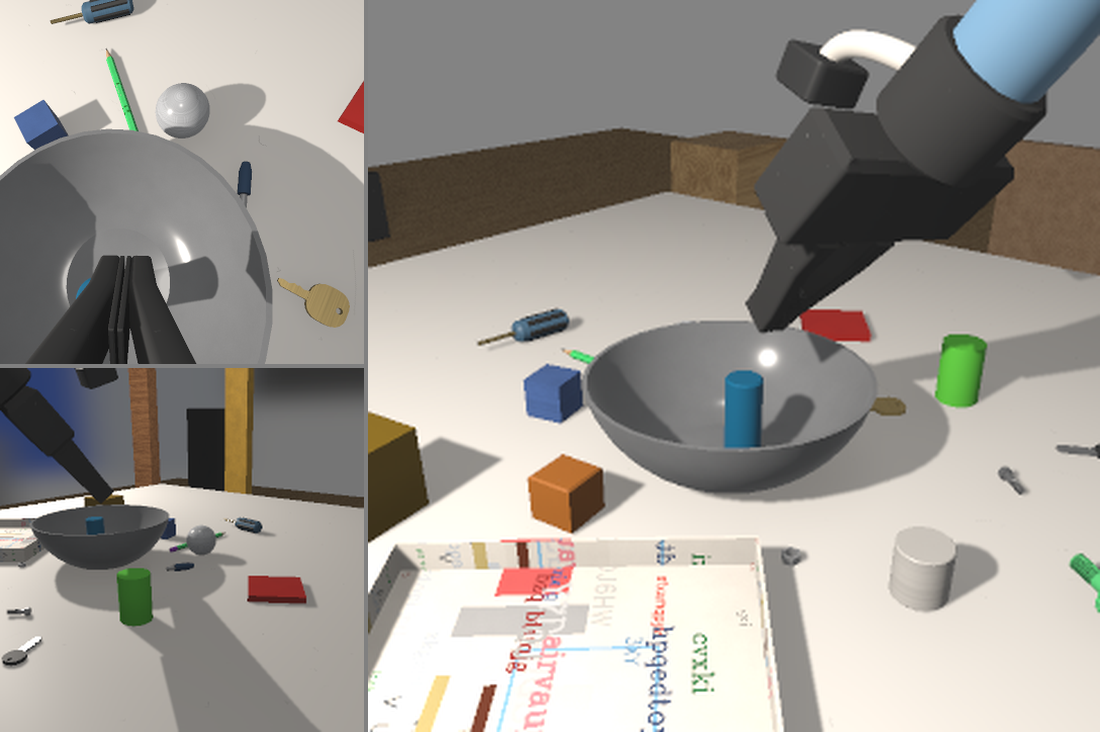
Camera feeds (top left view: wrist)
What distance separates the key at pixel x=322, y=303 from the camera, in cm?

20.7cm

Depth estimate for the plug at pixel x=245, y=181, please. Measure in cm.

22.9cm

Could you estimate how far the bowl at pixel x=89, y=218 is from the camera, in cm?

22.5cm

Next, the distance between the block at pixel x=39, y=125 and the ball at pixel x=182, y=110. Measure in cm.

11.7cm

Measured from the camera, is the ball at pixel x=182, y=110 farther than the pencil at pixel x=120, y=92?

No

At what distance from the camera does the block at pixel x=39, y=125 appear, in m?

0.229m

